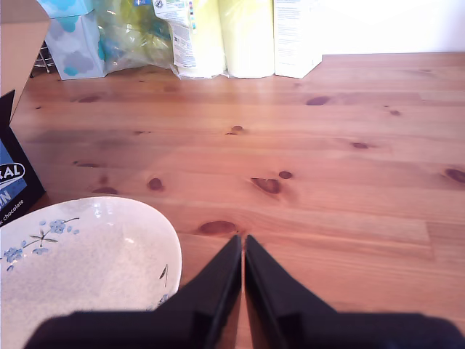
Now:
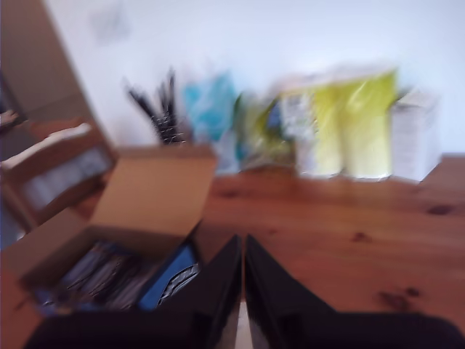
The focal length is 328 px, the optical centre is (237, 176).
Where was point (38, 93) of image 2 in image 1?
out of view
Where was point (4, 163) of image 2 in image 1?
out of view
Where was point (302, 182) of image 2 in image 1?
[179, 84]
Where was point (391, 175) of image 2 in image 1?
[273, 74]
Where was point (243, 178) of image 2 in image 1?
[109, 82]
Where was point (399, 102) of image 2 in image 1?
out of view
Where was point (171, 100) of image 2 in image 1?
out of view
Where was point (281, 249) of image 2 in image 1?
[146, 148]
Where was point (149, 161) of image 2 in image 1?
out of view
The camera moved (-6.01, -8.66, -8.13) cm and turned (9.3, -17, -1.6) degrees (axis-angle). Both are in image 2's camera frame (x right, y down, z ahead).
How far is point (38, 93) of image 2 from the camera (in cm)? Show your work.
Same point in image 1: out of view, so can't triangulate
Depth ~ 151.9 cm
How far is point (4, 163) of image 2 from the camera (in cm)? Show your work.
Same point in image 1: out of view, so can't triangulate
Depth ~ 81.4 cm
